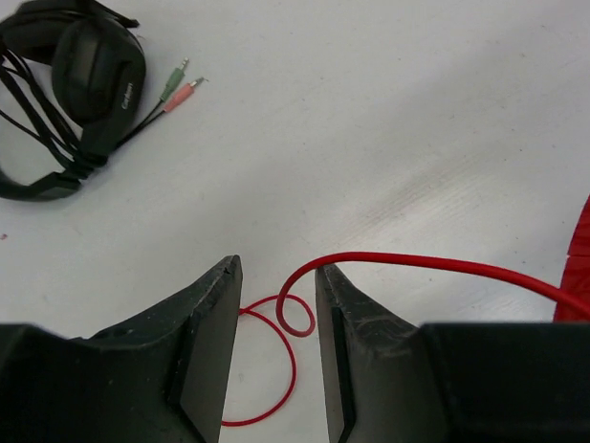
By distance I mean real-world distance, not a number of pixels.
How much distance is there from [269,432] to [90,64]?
311 millimetres

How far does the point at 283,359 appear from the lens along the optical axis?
288mm

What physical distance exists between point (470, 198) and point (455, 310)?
8.6 centimetres

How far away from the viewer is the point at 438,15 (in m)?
0.323

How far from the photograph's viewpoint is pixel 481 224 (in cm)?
28.5

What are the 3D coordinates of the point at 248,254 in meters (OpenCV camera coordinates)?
(-0.038, 0.027, 0.308)

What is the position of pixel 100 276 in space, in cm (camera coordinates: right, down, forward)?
(-16.9, 4.8, 32.3)

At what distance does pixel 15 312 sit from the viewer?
32.9 cm

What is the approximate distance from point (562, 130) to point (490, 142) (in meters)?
0.054

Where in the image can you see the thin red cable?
(423, 263)

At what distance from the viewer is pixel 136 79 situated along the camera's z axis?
314 mm

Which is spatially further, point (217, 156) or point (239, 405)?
point (217, 156)

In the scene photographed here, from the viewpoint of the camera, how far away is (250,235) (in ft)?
1.019

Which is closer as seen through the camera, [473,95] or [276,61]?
[473,95]

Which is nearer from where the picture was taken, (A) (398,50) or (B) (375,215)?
(B) (375,215)

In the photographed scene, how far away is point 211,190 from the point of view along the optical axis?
323mm

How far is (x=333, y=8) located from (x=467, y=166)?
186 mm

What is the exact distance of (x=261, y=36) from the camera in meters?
0.345
